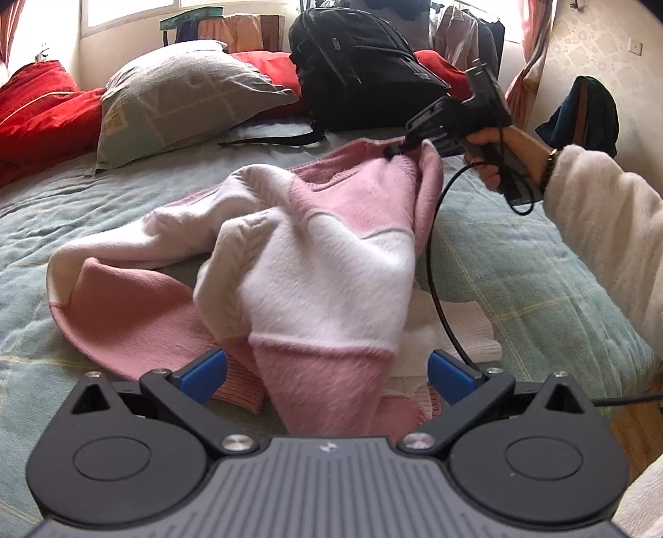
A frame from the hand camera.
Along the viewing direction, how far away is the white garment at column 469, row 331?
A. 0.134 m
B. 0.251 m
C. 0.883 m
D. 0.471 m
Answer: B.
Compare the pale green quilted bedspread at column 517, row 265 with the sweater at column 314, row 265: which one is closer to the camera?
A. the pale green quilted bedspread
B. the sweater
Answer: B.
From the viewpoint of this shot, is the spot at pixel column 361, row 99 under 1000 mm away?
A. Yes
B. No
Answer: A.
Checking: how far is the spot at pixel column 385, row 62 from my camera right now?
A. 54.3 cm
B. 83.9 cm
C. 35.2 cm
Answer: A.
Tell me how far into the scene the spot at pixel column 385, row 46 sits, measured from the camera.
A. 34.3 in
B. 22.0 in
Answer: B.
